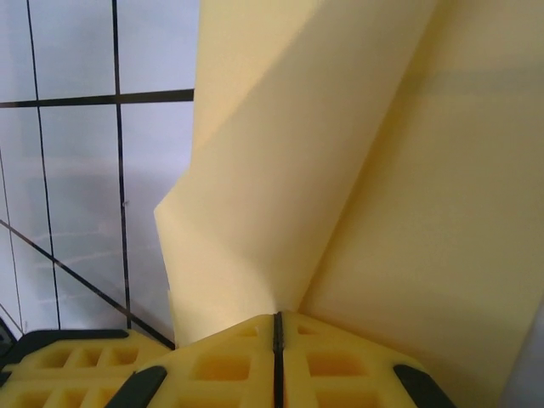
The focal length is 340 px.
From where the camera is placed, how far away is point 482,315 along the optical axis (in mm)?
65

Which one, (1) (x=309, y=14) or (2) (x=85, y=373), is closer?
(1) (x=309, y=14)

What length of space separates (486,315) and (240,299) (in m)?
0.067

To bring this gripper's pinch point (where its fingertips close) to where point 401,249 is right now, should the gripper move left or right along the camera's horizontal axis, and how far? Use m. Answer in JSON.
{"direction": "right", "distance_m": 0.026}

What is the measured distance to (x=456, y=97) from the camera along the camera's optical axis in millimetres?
62

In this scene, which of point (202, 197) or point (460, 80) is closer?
point (460, 80)

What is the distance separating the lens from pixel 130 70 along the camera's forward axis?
0.132 meters

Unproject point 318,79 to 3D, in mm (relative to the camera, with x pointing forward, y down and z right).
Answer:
(78, -30, 11)

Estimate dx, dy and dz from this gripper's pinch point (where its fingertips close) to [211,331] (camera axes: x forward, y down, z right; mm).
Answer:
(27, 10, -24)

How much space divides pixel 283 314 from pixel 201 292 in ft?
0.146

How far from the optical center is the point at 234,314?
0.111 metres

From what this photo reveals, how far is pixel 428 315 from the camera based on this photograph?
0.071 meters

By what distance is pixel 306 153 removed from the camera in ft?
0.272

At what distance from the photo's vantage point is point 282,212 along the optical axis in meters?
0.090

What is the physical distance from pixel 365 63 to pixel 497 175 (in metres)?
0.034

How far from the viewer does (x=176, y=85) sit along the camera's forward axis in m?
0.115

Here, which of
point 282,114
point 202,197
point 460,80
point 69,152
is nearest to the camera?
point 460,80

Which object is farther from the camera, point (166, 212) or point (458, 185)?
point (166, 212)

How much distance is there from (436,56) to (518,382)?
63 millimetres

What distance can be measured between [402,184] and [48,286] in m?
0.258

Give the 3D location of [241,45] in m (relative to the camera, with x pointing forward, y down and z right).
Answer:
(0.092, -0.044, -0.008)

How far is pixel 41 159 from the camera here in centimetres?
21.2

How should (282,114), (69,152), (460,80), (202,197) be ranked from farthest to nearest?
(69,152) → (202,197) → (282,114) → (460,80)

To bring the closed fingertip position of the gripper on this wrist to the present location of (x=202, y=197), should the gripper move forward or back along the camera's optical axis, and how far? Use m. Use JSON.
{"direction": "forward", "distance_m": 0.019}

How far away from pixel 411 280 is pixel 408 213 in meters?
0.015

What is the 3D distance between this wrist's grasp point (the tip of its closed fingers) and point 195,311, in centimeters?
4.4

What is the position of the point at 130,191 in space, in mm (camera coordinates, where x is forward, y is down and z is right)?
(144, -7, -61)
